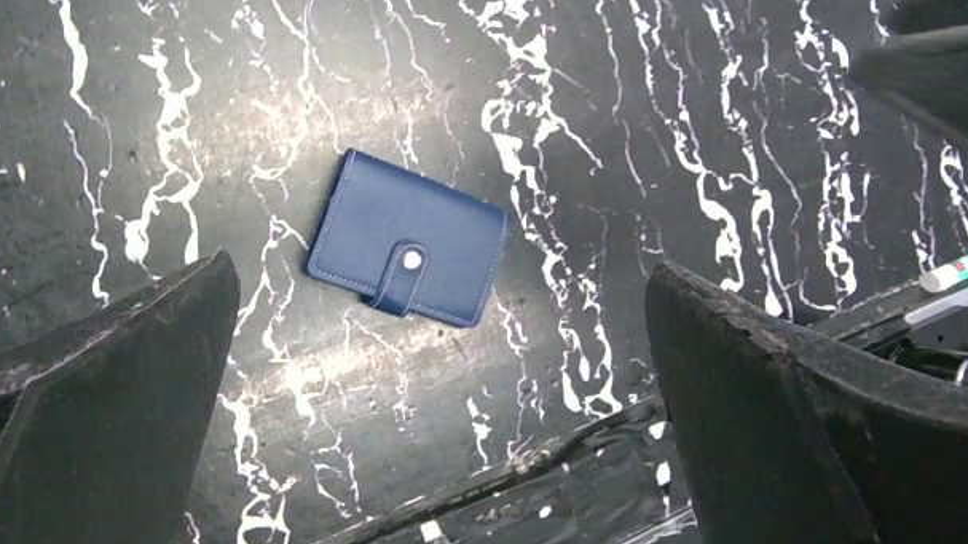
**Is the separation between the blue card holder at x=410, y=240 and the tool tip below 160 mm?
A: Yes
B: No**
B

